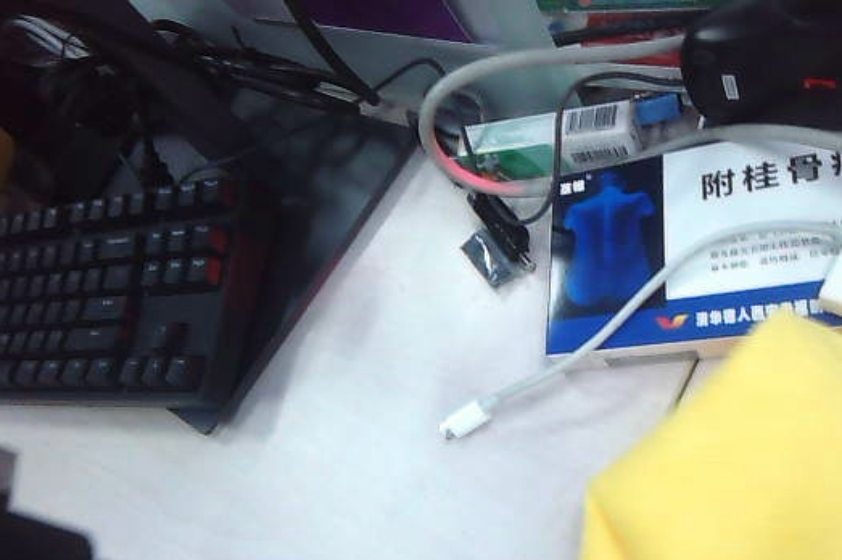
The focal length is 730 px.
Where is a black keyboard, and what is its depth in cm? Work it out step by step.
Location: (116, 300)
Edges: (112, 197), (112, 403)
Size in pixels = 403 - 197 = 206 px
Actual size: about 13.1 cm
Distance = focal length * actual size / size in pixels = 730 * 13.1 / 206 = 46.4 cm
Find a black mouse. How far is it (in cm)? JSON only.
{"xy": [825, 50], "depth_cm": 27.5}
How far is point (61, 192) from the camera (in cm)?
58.5
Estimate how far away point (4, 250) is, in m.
0.514
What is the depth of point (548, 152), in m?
0.370
